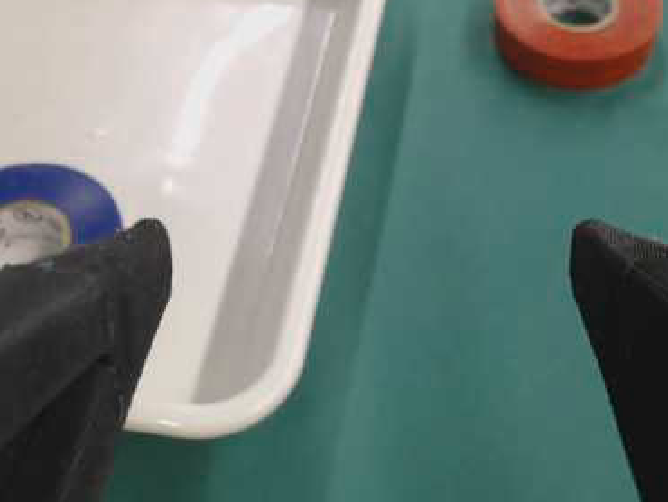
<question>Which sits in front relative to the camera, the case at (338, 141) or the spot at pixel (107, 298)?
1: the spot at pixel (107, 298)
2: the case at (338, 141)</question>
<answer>1</answer>
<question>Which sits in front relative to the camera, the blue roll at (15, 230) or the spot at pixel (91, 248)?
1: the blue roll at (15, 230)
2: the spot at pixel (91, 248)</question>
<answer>2</answer>
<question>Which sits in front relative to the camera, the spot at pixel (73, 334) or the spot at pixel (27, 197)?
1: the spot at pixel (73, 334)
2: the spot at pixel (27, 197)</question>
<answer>1</answer>
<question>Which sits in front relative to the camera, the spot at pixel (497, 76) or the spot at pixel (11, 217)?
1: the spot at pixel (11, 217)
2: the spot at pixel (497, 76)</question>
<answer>1</answer>
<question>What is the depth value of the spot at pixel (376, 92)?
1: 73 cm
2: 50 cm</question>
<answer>2</answer>
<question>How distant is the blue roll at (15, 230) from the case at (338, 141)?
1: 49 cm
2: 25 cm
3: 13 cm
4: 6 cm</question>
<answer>3</answer>
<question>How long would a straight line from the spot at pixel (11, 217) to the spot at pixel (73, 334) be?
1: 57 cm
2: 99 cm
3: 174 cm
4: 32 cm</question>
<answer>4</answer>
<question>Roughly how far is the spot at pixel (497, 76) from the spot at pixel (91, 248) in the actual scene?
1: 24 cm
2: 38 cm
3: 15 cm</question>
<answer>2</answer>
